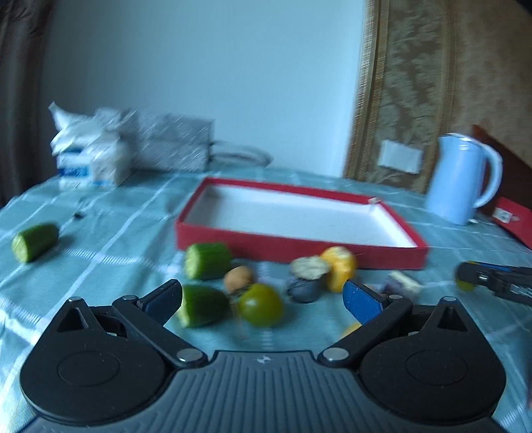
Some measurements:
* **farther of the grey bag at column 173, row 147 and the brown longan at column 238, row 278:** The grey bag
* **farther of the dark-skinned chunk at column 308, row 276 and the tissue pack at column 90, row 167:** The tissue pack
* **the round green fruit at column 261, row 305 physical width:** 3.1 cm
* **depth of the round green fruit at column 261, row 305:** 17.4 cm
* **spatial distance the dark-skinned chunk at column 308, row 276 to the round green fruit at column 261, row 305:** 5.3 cm
